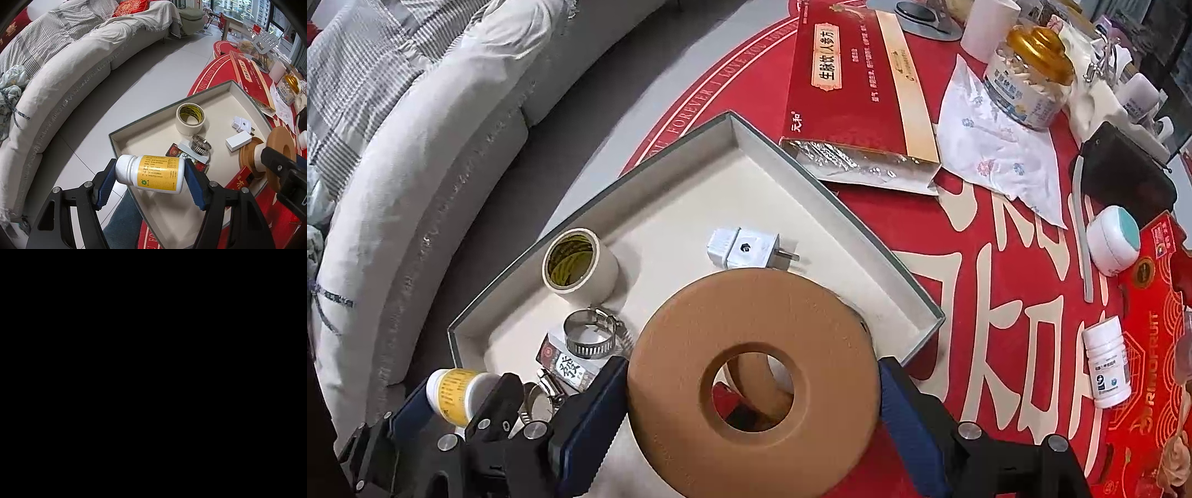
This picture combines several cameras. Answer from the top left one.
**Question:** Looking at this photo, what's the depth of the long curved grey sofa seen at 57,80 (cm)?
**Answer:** ~42.0 centimetres

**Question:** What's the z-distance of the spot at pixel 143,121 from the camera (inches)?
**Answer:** ~7.4 inches

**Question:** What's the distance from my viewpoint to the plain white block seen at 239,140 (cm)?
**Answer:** ~15.6 centimetres

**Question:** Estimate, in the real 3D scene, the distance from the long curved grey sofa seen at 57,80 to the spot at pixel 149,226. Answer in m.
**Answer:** ~0.676 metres

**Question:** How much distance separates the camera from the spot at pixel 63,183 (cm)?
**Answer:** ~58.2 centimetres

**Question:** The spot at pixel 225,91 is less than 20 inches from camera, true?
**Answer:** yes

